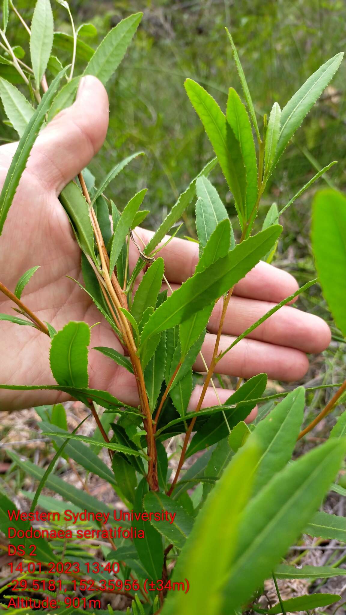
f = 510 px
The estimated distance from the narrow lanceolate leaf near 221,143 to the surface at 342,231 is 10 cm.
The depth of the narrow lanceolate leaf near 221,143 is 23 cm.
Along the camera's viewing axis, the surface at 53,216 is 34 cm out.
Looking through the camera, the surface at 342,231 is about 16 cm away.
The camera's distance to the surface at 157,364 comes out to 28 cm.
